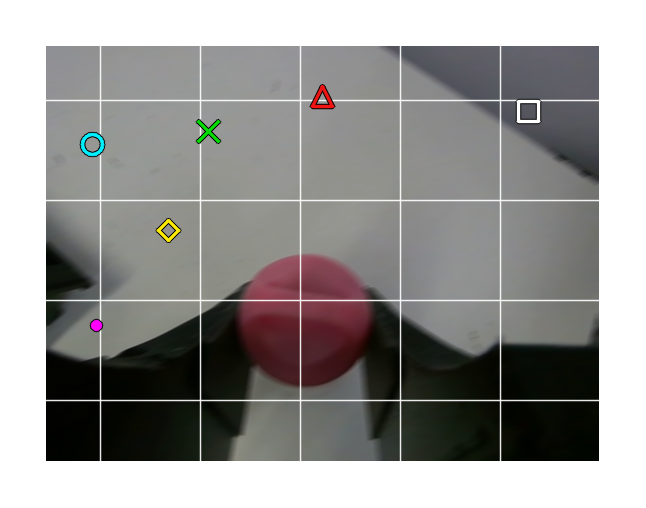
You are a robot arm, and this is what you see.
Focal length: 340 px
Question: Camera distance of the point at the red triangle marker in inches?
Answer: Depth: 12.0 inches.

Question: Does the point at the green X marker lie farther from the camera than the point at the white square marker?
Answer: no

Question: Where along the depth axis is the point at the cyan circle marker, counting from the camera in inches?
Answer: Somewhere near 9.8 inches.

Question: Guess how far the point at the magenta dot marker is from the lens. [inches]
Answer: Roughly 8.0 inches.

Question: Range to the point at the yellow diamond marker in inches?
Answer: Around 9.2 inches.

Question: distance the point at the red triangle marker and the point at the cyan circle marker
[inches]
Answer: Close to 7.5 inches.

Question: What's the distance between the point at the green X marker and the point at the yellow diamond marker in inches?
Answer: Roughly 3.6 inches.

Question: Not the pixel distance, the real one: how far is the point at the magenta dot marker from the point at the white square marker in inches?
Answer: Somewhere around 16.8 inches.

